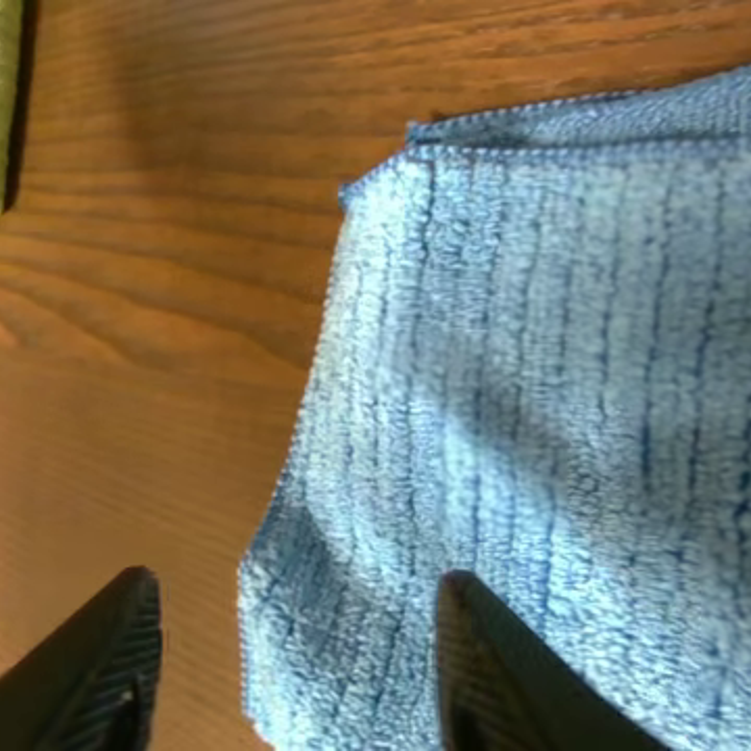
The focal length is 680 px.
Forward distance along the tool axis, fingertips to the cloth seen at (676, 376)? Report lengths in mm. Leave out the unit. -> 43
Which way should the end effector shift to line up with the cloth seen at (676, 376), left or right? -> right
